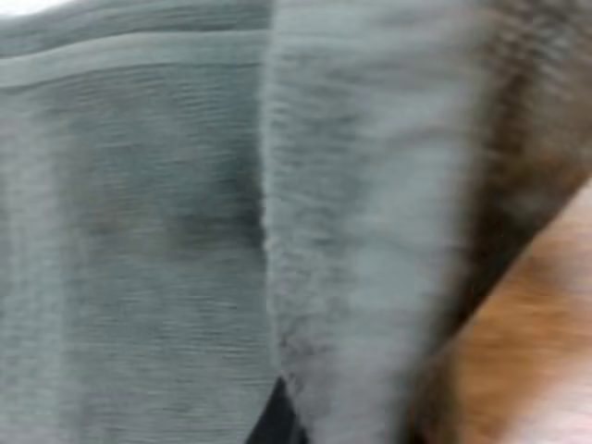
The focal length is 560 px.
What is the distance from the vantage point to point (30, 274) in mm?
229

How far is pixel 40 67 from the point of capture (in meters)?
0.222

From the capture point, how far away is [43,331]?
9.07 inches

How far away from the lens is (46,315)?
23.0cm

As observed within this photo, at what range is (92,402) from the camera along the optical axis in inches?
8.86

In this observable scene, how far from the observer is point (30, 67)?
0.731 feet

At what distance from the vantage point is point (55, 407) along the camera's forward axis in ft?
0.751

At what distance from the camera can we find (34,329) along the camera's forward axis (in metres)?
0.231
